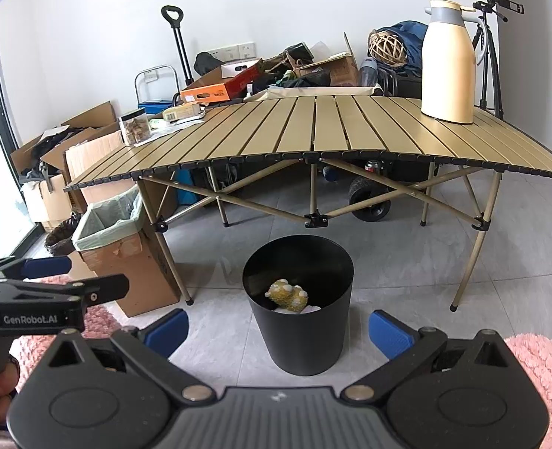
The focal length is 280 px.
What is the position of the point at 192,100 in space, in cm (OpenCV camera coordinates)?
(-33.4, -50.3, 100.2)

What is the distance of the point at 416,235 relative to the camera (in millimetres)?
971

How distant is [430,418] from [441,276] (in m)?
0.919

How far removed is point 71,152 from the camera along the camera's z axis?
1007 millimetres

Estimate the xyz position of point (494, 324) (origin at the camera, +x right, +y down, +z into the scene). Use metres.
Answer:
(0.654, 0.284, 0.593)

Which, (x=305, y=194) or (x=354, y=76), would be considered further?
(x=305, y=194)

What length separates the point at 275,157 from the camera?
1.427 ft

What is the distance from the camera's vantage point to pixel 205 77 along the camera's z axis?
1109 millimetres

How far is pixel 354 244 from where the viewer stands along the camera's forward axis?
98.3 cm

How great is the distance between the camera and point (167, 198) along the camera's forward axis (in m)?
1.287

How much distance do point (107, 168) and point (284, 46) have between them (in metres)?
1.127

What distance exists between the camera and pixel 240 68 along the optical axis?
116.3 centimetres

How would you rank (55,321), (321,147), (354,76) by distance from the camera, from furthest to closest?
1. (354,76)
2. (321,147)
3. (55,321)

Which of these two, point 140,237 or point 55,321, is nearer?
point 55,321

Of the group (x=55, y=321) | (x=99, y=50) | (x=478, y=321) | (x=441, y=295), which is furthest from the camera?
(x=99, y=50)

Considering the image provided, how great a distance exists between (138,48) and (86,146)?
30.08 inches

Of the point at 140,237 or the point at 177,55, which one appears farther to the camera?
the point at 177,55

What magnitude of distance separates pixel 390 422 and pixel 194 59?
1.673 meters

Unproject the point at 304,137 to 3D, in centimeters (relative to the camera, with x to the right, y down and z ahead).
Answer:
(5.1, -15.8, 48.3)

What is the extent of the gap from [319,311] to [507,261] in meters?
0.874

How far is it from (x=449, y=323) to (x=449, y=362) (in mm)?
760

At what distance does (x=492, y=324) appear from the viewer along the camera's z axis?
59.4cm

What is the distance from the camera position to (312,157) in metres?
0.424
